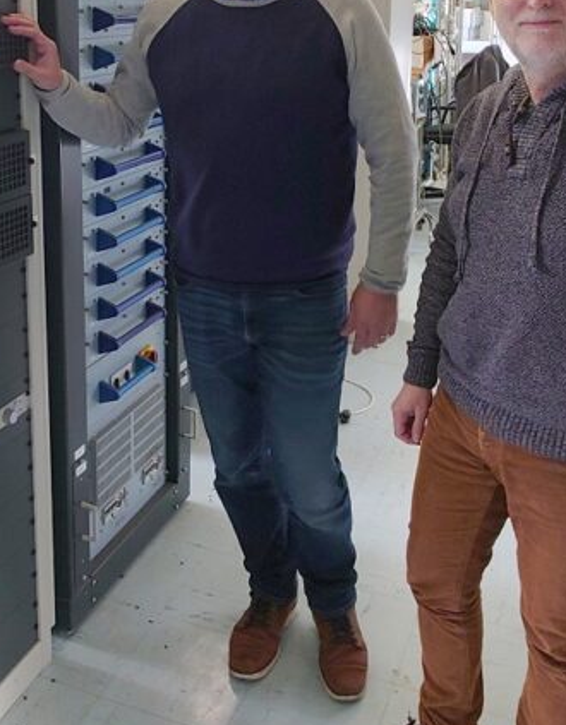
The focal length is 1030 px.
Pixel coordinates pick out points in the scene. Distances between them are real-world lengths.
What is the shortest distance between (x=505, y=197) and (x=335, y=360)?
582mm

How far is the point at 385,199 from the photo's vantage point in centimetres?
196

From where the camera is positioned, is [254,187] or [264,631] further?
[264,631]

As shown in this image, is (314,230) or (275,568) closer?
(314,230)

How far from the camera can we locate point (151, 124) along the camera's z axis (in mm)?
2497

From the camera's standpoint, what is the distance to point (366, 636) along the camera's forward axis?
246 centimetres

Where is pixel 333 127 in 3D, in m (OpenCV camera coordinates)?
(0.09, -0.43, 1.89)

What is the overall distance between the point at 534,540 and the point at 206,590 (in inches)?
46.1

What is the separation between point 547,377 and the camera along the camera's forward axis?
154 centimetres

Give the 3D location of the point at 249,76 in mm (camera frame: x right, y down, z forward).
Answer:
(-61, -518, 1853)

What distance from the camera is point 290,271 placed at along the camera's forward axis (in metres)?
1.94

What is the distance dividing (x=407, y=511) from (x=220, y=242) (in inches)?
55.0

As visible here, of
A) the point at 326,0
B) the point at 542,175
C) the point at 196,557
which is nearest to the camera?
the point at 542,175

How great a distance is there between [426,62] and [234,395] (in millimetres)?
4877

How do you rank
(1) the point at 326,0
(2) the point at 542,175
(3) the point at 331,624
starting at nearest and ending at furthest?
(2) the point at 542,175 < (1) the point at 326,0 < (3) the point at 331,624

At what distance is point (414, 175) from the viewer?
6.46 ft

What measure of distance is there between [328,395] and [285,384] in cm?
9

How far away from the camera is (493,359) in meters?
1.60

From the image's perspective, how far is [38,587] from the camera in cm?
221

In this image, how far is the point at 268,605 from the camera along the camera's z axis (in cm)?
237

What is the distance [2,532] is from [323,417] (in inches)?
26.6

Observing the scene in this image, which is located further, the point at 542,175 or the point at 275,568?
the point at 275,568

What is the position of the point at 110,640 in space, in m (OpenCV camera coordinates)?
(-0.40, 0.64, 2.38)
